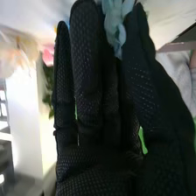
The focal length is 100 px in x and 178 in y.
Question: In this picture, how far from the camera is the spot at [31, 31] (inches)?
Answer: 5.9in.

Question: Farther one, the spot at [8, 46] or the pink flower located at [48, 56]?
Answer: That would be the pink flower located at [48, 56].

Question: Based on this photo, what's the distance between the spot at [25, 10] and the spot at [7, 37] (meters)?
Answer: Looks like 0.055m.

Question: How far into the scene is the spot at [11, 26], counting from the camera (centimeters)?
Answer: Roughly 13.4cm from the viewpoint.

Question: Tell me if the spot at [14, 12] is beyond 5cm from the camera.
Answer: yes

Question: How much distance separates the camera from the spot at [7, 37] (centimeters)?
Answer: Around 13.5cm.

